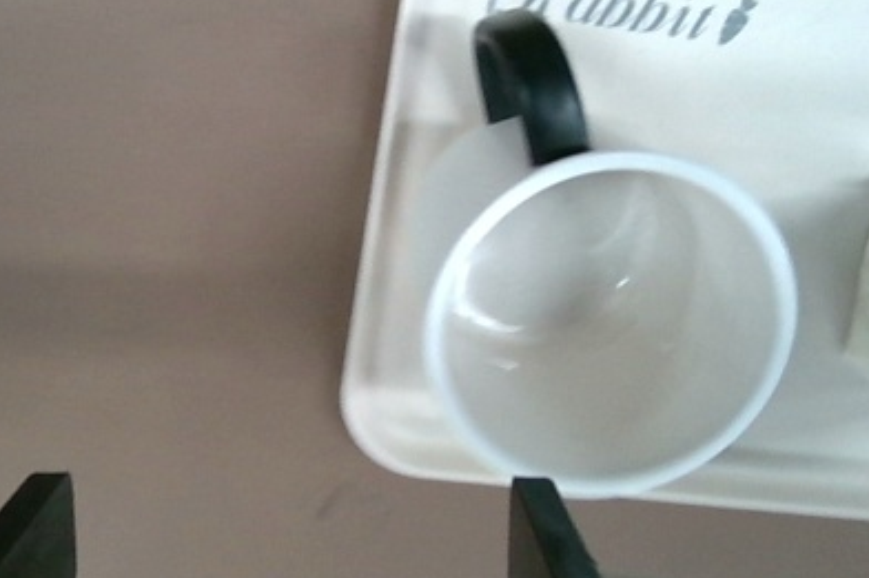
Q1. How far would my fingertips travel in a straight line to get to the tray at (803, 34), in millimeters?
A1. It measures 236 mm.

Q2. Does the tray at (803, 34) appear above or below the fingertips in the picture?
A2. In the picture, the tray at (803, 34) is above the fingertips.

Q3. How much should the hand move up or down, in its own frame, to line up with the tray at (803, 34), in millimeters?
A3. You'd move 109 mm up.

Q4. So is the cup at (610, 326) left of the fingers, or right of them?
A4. Right.

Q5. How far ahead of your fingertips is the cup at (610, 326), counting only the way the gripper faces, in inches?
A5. Roughly 6 in ahead of the tips.

